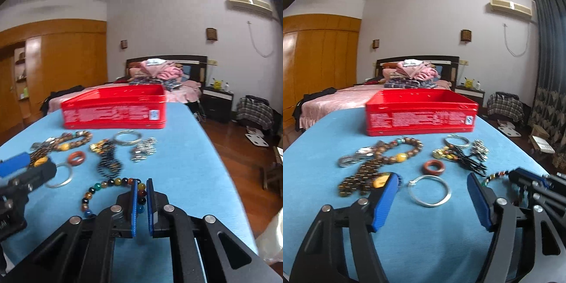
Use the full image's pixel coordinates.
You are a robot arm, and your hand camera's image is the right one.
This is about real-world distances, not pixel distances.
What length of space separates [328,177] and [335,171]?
0.052ft

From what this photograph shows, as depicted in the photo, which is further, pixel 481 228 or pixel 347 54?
pixel 347 54

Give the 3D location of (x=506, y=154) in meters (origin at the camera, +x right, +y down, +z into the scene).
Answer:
(0.156, 0.024, 0.220)

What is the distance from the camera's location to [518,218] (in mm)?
56

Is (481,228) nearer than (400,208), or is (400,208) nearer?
(481,228)

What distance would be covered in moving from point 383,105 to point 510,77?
250.3 centimetres

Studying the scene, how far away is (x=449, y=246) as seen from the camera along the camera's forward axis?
0.290ft

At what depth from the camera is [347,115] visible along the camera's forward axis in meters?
0.407

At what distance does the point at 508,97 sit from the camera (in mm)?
1789

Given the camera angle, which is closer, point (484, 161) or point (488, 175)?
point (488, 175)

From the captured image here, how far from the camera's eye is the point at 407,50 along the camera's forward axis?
237.6 cm

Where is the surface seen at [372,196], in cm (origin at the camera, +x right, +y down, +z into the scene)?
(-3.3, 3.4, 7.5)

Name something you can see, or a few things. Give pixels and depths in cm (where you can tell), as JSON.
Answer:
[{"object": "red-brown ring", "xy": [433, 167]}, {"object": "wooden wardrobe", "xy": [312, 65]}, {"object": "silver bangle", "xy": [429, 193]}, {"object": "open red tin box", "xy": [421, 112], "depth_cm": 26.1}, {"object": "dark bead bracelet", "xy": [472, 164]}]

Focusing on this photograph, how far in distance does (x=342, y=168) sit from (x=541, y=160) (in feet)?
4.140

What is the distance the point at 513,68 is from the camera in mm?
1730

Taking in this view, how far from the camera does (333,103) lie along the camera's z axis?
2.674 feet

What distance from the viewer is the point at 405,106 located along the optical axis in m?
0.250

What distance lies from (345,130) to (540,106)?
7.394 feet
